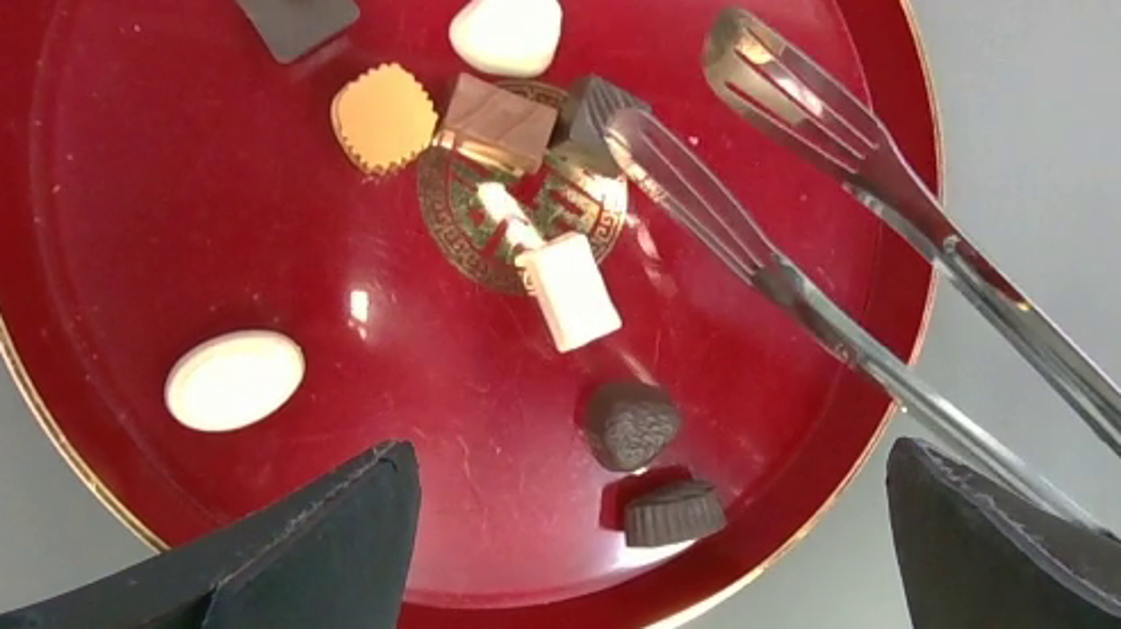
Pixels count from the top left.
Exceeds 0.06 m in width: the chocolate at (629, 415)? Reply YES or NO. NO
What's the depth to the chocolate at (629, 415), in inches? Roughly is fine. Looks like 12 in.
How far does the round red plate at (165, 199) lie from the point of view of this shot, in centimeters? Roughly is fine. Maybe 26 cm.
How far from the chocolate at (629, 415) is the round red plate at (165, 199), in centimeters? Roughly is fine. That's roughly 15 cm.
